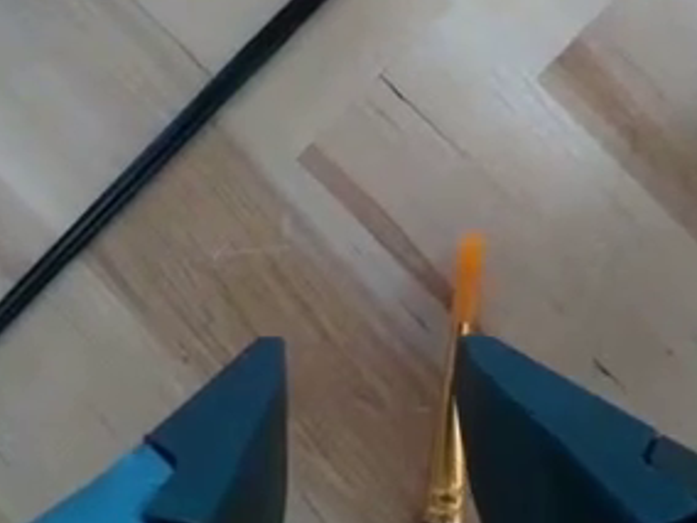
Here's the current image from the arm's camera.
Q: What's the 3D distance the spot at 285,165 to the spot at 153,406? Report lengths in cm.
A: Roughly 5.4 cm.
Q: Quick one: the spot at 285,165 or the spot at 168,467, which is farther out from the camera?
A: The spot at 285,165.
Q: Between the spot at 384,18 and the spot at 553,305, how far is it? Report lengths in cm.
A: Roughly 6.7 cm.
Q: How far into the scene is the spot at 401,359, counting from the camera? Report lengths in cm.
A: Roughly 15.9 cm.
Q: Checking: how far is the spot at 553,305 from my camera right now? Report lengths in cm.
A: Roughly 16.2 cm.
